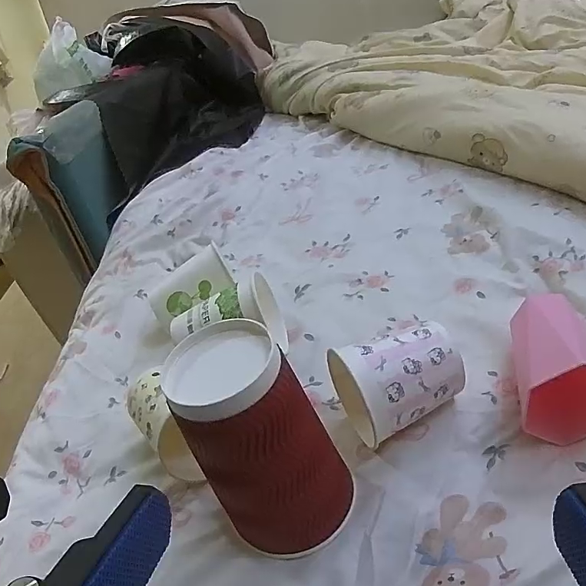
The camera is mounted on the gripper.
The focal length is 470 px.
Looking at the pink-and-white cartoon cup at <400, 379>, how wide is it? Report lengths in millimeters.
About 57 millimeters, judging by the image.
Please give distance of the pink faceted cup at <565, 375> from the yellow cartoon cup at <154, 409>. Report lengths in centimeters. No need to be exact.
I'd say 26 centimeters.
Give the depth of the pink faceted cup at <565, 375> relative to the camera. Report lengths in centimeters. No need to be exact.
That's 25 centimeters.
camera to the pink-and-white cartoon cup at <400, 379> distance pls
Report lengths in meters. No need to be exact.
I'd say 0.28 meters.
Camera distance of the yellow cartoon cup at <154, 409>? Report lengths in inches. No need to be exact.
11 inches, roughly.
